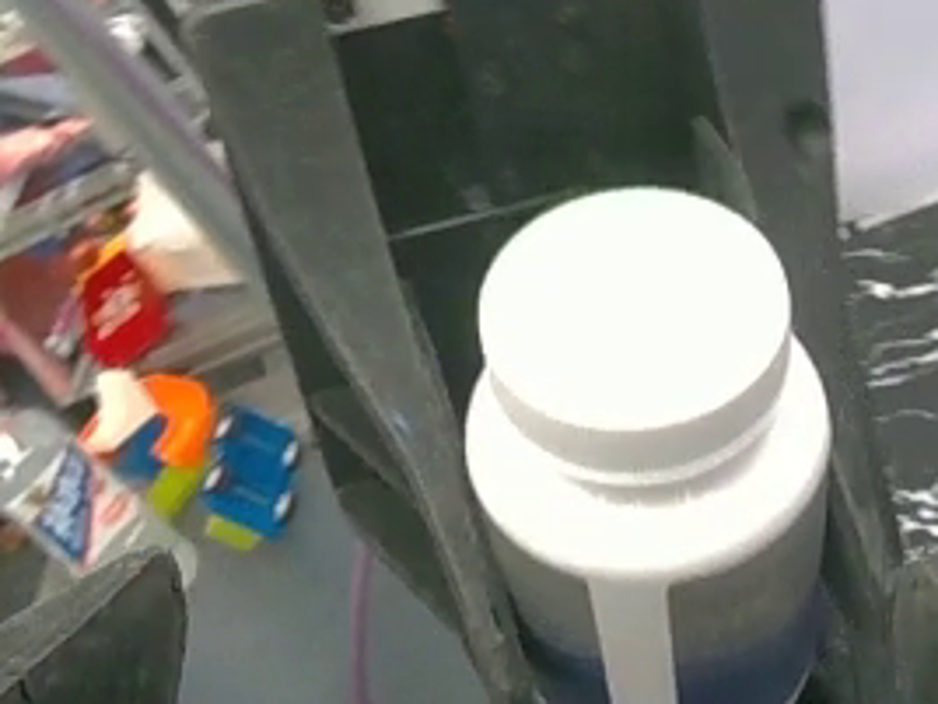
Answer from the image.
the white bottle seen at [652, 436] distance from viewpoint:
0.160 m
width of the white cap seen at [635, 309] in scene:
0.038 m
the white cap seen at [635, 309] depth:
0.170 m
